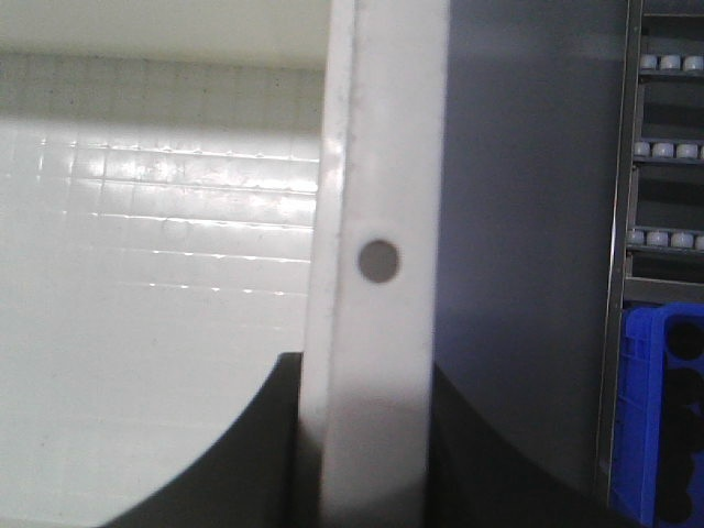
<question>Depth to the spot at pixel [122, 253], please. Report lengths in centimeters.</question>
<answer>35.7 centimetres</answer>
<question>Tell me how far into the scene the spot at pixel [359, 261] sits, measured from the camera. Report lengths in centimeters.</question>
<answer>8.2 centimetres</answer>
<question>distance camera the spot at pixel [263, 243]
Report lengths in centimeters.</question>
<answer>34.7 centimetres</answer>
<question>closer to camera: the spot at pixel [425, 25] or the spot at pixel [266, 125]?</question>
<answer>the spot at pixel [425, 25]</answer>
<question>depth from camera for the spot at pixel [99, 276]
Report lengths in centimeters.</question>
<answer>35.4 centimetres</answer>
